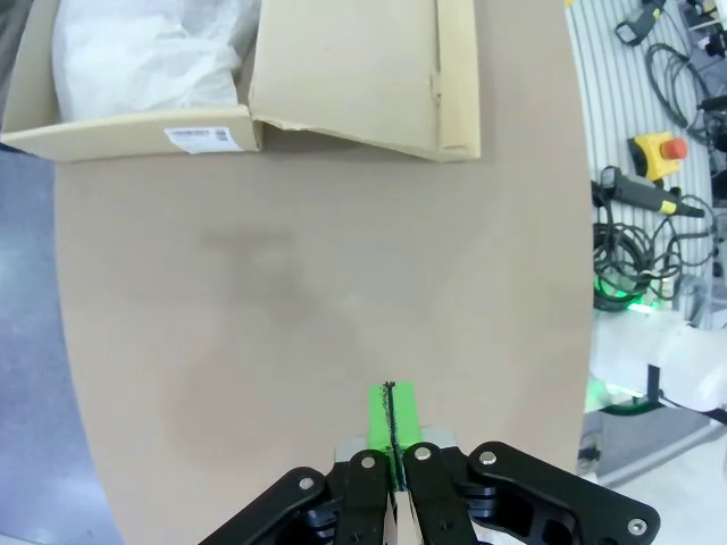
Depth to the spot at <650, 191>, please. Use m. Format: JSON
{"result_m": 0.562}
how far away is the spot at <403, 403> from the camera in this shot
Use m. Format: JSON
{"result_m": 0.126}
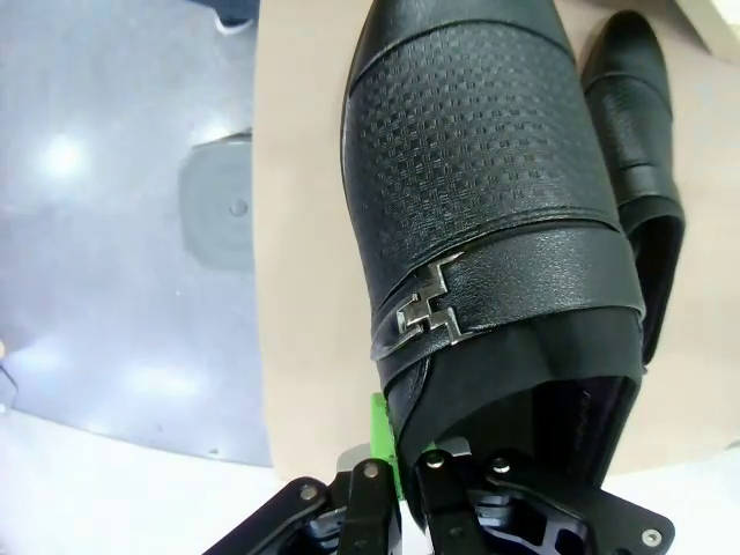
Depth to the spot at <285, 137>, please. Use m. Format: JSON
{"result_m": 0.284}
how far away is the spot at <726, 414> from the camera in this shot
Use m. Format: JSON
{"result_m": 0.384}
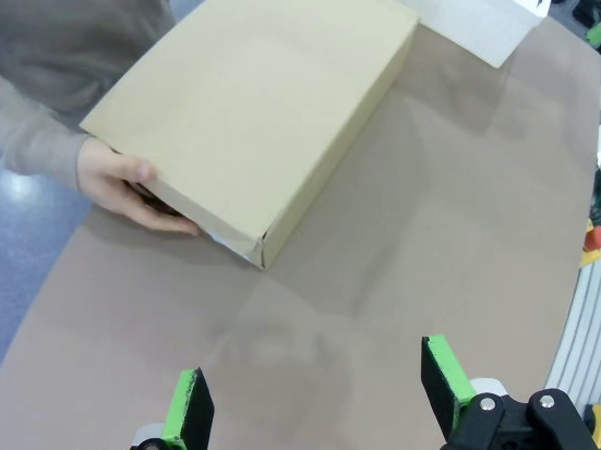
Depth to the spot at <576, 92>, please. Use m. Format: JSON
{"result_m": 0.578}
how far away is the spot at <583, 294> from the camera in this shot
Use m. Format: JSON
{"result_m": 0.587}
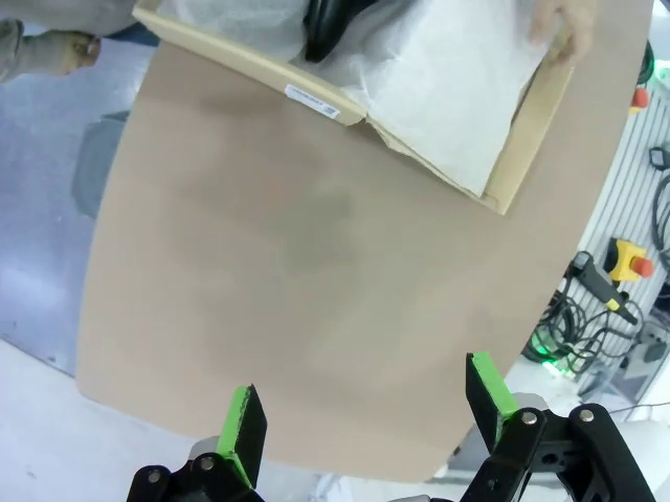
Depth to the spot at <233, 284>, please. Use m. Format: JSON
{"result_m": 0.424}
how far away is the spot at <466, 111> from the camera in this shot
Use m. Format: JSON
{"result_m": 0.336}
